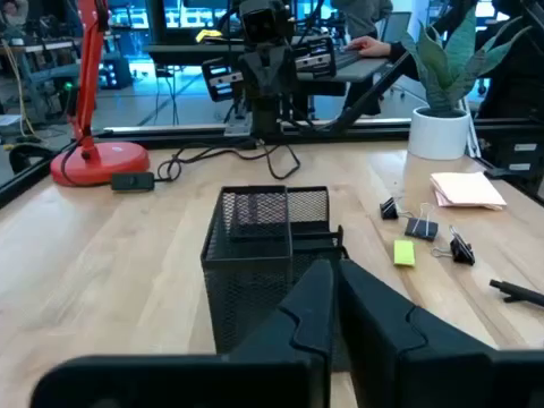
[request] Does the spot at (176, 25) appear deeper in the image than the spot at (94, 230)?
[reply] Yes
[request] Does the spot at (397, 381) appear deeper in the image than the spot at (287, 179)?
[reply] No
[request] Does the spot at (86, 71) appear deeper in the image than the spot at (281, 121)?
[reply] No
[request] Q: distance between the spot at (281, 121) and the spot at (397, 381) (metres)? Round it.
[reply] 0.72
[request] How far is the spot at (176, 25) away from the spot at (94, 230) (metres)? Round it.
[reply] 1.09
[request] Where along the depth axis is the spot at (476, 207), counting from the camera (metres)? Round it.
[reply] 0.46
